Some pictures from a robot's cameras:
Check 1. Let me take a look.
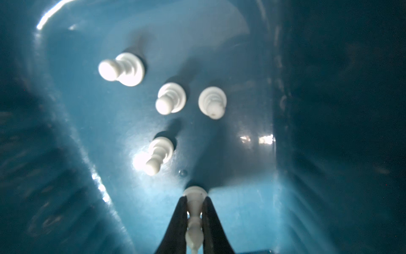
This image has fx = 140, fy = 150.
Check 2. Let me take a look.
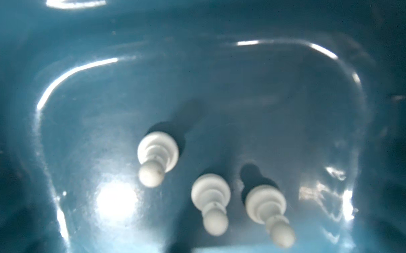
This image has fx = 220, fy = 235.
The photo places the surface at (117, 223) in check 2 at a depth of 10cm.
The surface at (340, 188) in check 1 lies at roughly 6cm from the camera.
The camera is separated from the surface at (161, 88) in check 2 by 8cm.
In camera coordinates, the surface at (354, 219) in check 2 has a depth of 10cm.
